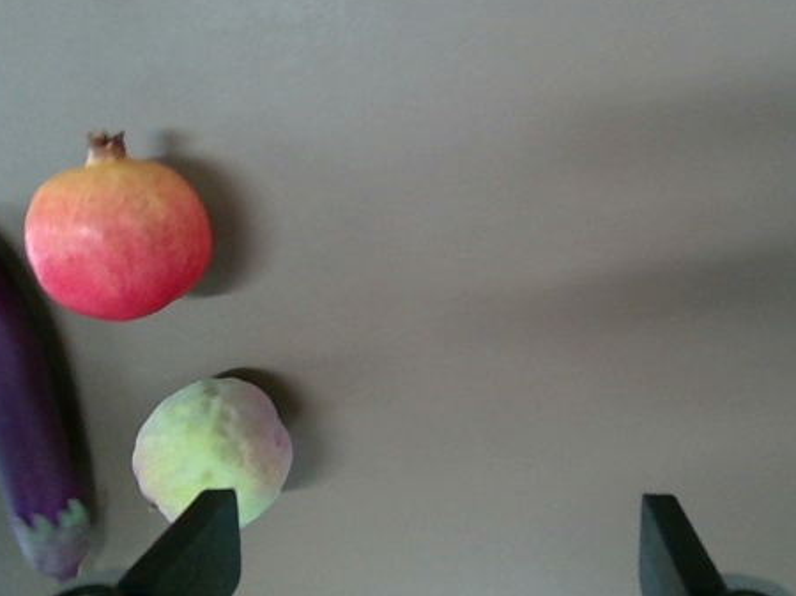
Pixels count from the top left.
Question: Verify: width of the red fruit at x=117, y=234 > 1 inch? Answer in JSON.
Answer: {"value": true}

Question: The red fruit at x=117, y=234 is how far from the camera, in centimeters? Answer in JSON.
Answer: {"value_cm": 29.0}

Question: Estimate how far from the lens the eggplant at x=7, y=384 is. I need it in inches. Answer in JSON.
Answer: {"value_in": 14.0}

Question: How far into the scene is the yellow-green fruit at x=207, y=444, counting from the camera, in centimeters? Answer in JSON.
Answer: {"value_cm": 33.1}

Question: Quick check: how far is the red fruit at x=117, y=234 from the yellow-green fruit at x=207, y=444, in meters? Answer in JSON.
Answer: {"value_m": 0.111}

